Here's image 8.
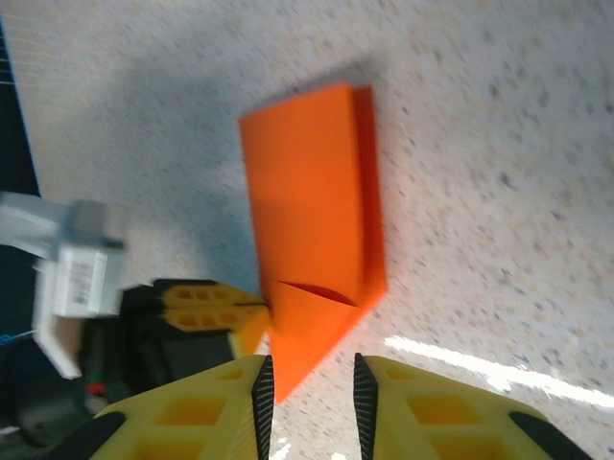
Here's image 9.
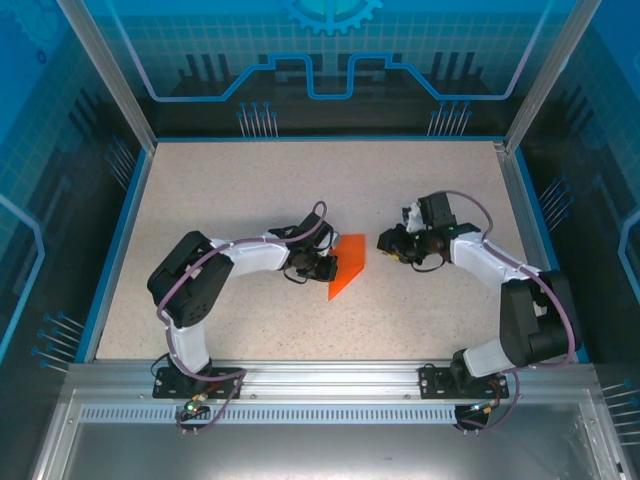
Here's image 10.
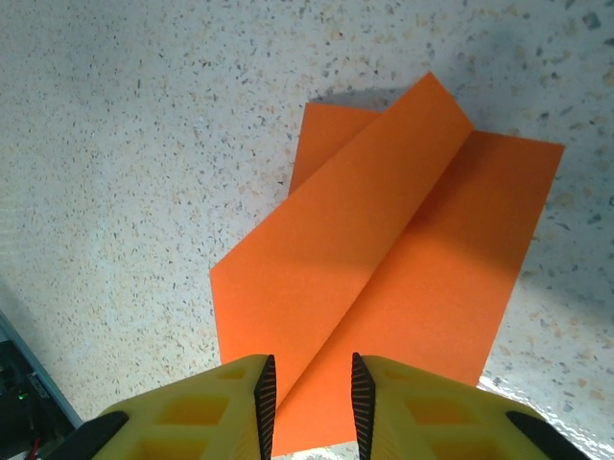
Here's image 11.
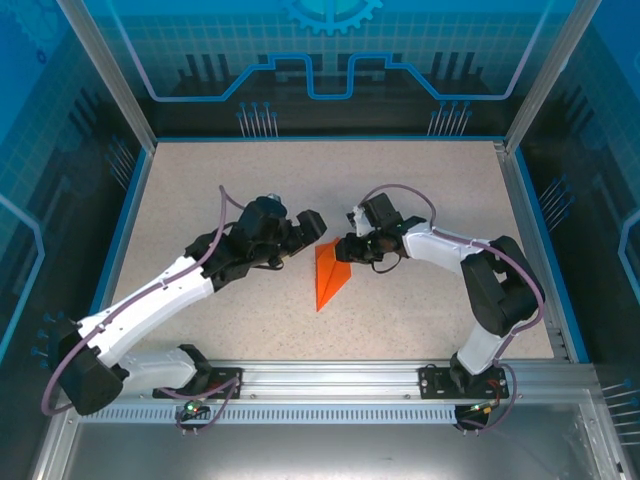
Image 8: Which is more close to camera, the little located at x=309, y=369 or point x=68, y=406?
Point x=68, y=406
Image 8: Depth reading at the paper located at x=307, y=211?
194 millimeters
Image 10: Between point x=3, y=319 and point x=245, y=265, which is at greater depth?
Point x=3, y=319
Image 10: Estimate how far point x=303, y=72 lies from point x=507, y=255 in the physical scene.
105 millimeters
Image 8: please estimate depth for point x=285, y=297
221 millimeters
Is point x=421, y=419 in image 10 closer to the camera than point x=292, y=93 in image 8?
Yes
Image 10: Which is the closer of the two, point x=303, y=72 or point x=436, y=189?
Point x=436, y=189
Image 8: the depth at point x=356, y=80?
168 millimeters
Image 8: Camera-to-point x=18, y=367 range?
183 millimeters
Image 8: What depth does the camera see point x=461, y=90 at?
138 millimeters
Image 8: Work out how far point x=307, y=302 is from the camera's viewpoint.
207 millimeters
